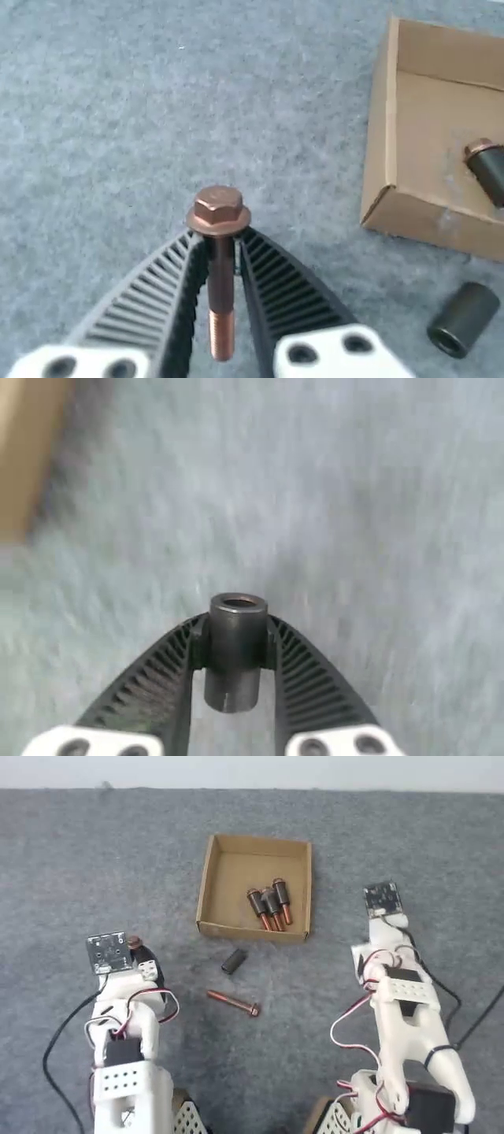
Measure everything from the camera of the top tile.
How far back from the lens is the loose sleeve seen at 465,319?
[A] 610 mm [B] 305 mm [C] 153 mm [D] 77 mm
C
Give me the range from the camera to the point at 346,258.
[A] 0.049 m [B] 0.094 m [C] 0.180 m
C
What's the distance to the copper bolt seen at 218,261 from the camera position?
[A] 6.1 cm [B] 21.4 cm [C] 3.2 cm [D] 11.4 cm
D
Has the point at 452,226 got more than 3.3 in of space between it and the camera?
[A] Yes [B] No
A
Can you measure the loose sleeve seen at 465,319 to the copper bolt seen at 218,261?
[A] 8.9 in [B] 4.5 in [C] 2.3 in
B
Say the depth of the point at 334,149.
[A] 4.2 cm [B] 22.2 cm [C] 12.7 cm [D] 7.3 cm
B
